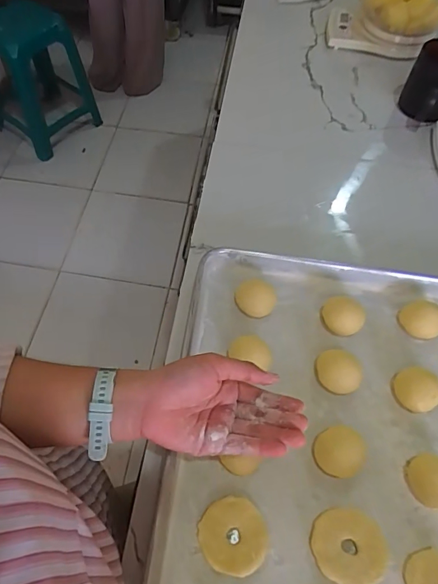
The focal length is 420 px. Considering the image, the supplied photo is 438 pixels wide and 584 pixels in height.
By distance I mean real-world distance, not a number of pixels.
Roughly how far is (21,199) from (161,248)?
668mm

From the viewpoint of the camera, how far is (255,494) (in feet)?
1.32

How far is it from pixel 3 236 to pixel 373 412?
1.63 m

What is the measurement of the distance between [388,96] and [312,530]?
666mm

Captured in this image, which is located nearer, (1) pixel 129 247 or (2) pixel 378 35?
(2) pixel 378 35

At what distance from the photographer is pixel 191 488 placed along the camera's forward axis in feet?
1.32

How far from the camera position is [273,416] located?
36.1 cm

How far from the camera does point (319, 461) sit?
414 millimetres

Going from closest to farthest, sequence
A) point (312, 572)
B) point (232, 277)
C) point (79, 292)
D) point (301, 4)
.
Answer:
point (312, 572)
point (232, 277)
point (301, 4)
point (79, 292)

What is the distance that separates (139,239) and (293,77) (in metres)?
0.96

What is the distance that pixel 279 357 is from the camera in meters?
0.48

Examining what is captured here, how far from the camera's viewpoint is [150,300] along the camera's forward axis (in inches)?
58.97

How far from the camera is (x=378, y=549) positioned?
381 millimetres

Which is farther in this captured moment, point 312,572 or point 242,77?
point 242,77

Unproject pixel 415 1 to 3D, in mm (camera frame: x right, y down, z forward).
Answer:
(333, -499, 746)

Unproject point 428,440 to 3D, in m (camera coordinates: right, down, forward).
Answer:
(0.203, 0.145, 0.442)

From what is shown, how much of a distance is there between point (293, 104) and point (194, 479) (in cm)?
64.2

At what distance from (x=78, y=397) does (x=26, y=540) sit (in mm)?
104

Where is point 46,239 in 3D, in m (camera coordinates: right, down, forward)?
(-0.696, -0.212, 1.627)

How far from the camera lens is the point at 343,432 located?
0.41 m

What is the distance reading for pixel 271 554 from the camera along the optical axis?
0.38 meters

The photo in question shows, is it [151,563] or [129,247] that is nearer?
[151,563]

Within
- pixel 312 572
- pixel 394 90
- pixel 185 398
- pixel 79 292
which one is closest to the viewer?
pixel 185 398
